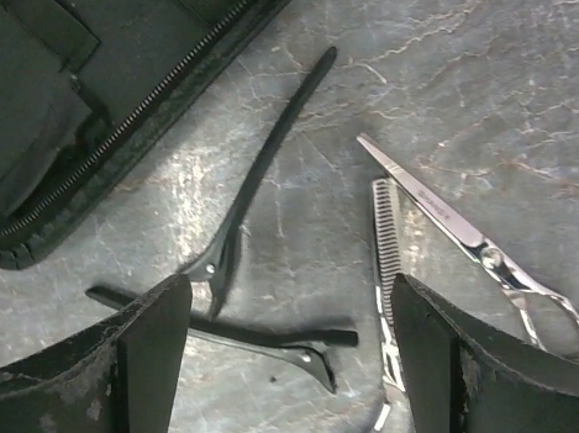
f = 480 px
Hit the black case at (51, 32) sideways toward the farthest side edge of the frame. Which way is that, left or right?
Answer:
right
A person stands in front of the camera, facing it. Which of their hands, right or left, is nearer to the plain scissor blade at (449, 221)?
Answer:
left
